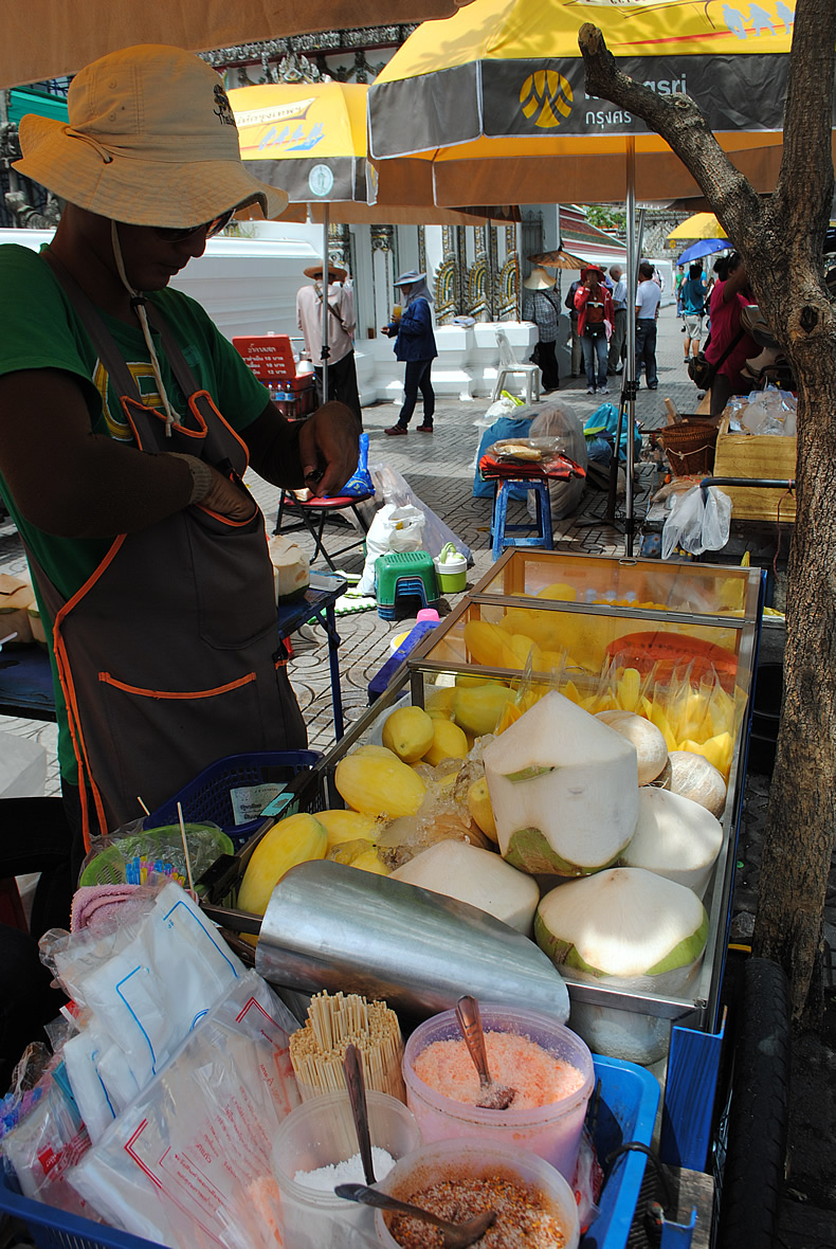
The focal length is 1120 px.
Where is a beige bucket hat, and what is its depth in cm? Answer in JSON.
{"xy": [146, 144], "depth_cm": 117.8}
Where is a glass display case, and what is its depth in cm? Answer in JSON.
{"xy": [625, 668], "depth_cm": 147.9}
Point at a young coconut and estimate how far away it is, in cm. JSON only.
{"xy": [623, 952], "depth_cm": 89.8}
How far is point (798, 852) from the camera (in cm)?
150.1
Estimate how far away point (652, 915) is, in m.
0.916
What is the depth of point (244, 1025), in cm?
84.5
